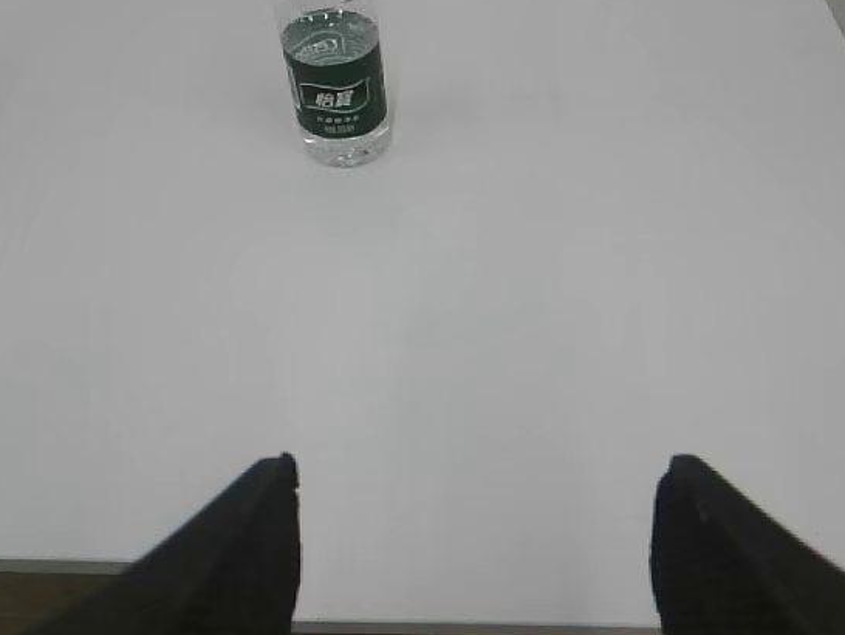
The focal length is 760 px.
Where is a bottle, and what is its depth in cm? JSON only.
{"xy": [327, 17], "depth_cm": 44.2}
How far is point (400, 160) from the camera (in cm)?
52.2
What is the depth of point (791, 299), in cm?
44.9
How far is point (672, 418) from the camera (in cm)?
39.7
